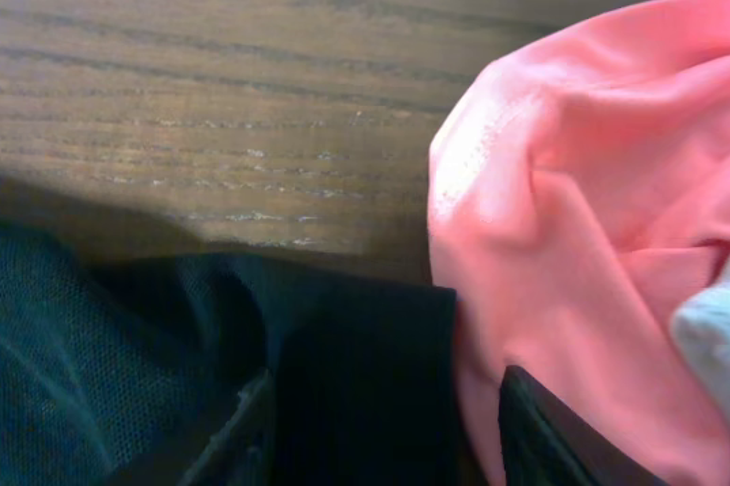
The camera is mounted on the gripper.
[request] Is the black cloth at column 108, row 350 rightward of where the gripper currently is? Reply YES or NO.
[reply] NO
